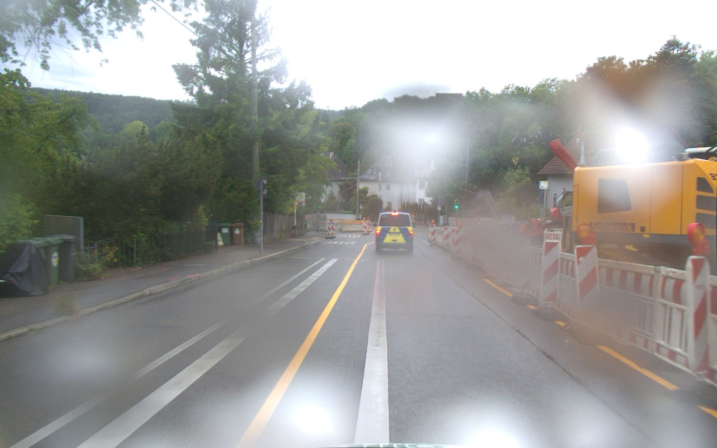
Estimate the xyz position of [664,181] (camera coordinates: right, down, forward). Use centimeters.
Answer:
(539, -66, 1085)

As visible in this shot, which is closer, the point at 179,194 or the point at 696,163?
the point at 696,163

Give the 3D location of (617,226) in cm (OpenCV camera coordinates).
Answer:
(488, 12, 1163)

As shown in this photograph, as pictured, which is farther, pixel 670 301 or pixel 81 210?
pixel 81 210

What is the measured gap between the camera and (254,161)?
31.1 m

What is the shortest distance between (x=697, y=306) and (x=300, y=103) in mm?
28288

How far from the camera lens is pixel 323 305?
11.3m

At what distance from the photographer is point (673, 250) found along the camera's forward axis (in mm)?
11597

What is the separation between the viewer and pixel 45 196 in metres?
18.3

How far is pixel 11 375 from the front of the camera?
5931 mm

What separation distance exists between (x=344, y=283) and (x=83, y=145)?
24.2 m

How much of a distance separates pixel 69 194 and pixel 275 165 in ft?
65.4

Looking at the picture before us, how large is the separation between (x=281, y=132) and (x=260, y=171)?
233 centimetres

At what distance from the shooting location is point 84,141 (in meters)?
32.8

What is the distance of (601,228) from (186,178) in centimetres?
1305

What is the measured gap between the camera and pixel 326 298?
1234cm

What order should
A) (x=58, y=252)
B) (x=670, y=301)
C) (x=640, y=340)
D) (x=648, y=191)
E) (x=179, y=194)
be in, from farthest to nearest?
(x=179, y=194) → (x=58, y=252) → (x=648, y=191) → (x=640, y=340) → (x=670, y=301)

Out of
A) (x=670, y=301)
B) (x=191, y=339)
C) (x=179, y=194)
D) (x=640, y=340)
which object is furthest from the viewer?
(x=179, y=194)

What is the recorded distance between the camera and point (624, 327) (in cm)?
798

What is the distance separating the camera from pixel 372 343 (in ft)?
25.5

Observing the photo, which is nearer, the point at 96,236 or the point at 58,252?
the point at 58,252

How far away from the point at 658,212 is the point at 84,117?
98.6 ft

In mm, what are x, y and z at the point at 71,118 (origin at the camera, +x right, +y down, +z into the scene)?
(-15840, -5239, 32587)
